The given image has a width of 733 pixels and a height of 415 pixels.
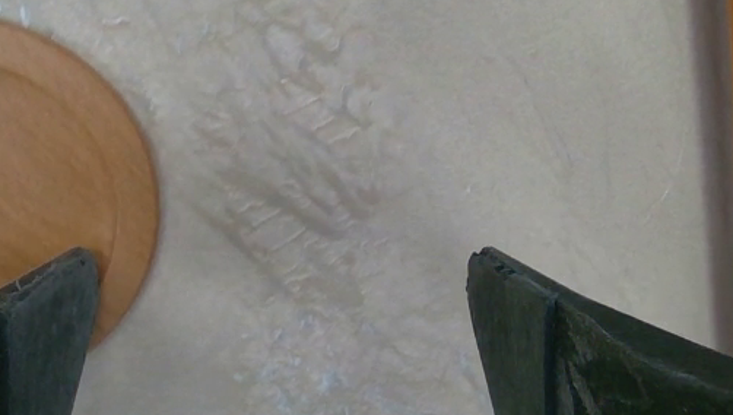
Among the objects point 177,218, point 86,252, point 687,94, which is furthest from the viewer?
point 687,94

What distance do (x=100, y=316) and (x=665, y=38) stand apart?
0.657ft

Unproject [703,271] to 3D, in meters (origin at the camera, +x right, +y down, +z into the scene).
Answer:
(0.125, 0.024, 0.256)

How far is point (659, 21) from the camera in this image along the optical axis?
0.22 metres

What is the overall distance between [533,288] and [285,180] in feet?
0.26

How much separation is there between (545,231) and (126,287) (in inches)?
5.32

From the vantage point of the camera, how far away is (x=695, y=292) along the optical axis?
25.6 cm

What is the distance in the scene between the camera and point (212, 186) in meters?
0.16

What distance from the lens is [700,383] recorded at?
2.97 inches

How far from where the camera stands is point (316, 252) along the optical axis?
181 millimetres

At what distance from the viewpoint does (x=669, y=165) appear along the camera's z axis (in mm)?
237

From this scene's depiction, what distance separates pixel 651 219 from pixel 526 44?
0.275 ft

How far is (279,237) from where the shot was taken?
17.5 centimetres

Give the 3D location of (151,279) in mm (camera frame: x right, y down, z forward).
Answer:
(-57, 19, 161)

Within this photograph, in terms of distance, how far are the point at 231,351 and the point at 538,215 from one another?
4.25 inches

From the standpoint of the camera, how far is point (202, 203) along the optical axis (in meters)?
0.16

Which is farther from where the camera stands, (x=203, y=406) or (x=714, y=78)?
(x=714, y=78)

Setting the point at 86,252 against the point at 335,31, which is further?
the point at 335,31

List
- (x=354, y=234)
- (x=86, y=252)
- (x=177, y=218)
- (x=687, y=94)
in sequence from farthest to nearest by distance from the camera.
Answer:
(x=687, y=94) → (x=354, y=234) → (x=177, y=218) → (x=86, y=252)

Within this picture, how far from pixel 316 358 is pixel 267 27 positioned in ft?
0.31

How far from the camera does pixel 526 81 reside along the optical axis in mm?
203

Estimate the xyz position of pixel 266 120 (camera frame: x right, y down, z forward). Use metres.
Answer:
(-0.027, -0.023, 0.167)

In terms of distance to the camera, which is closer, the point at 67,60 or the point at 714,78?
the point at 67,60
